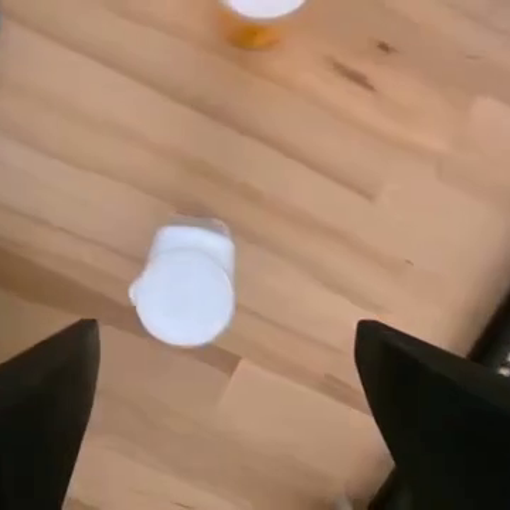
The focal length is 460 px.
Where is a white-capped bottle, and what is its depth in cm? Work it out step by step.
Pixel: (186, 285)
Endpoints: (133, 281), (234, 281)
Span in the image = 234 - 133 = 101 px
True span ≈ 3.8 cm
Distance from the camera = focal length × true span / span in the image = 460 × 3.8 / 101 = 17.3 cm
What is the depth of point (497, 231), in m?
0.248
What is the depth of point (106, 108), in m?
0.244
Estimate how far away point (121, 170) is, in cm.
25.0
